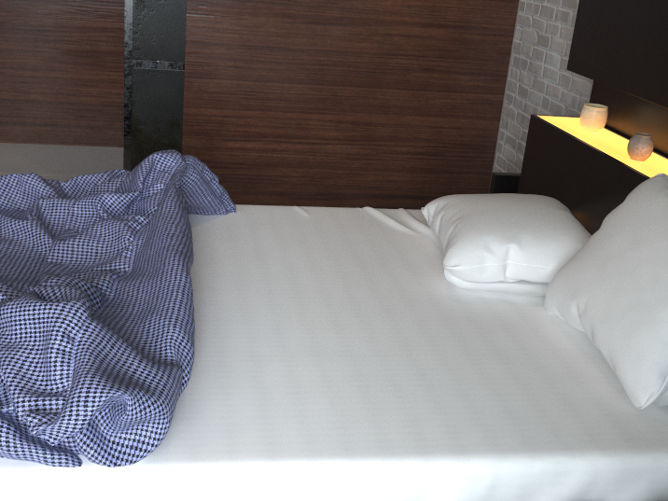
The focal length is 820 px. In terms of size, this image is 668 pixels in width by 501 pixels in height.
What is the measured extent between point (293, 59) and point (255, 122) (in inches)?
13.3

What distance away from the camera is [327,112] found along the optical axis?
381 centimetres

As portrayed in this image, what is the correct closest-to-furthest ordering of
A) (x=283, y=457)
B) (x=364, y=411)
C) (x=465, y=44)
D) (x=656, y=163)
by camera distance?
(x=283, y=457)
(x=364, y=411)
(x=656, y=163)
(x=465, y=44)

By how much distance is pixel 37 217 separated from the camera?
85.5 inches

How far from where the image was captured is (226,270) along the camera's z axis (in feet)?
7.37

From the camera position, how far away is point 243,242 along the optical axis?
8.04ft

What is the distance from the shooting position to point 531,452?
1.58 metres

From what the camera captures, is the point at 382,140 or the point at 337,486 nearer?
the point at 337,486

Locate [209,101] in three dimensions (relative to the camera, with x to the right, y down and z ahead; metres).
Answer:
(-0.56, -0.67, 3.69)

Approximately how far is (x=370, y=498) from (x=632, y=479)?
51 centimetres

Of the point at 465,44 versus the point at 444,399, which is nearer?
the point at 444,399

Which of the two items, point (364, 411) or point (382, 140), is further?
point (382, 140)

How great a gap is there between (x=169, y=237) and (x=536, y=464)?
954 mm

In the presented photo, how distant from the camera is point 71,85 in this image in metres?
4.73

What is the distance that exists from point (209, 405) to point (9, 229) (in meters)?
0.87

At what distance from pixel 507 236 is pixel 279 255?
0.65 meters

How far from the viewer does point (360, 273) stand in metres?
2.31

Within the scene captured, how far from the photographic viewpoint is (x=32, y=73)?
466 cm

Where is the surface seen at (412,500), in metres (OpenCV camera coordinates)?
(0.14, 0.46, 1.55)

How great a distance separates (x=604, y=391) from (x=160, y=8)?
8.58ft

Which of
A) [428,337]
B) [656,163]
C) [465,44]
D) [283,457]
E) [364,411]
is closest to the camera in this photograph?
[283,457]

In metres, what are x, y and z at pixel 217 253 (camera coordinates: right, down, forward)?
(-0.33, 0.01, 2.35)

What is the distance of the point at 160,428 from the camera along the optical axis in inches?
56.8
